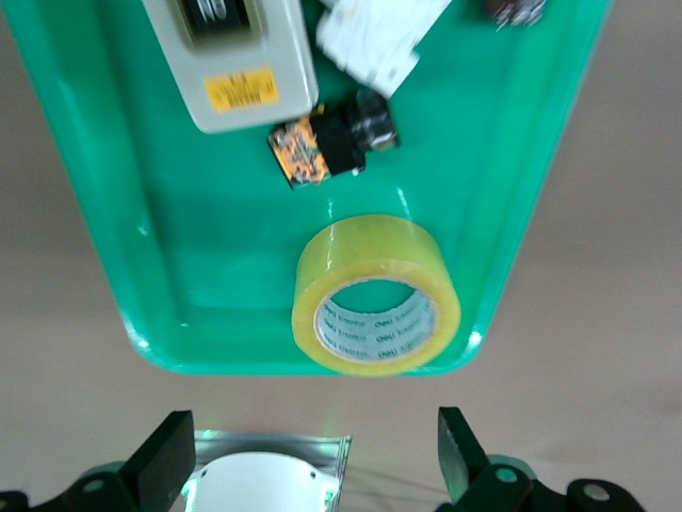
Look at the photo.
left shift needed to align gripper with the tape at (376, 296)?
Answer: no
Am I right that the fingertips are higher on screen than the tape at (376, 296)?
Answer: no
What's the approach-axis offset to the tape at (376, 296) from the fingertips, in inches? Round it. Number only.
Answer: 6
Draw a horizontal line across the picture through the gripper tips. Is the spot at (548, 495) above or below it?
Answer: below
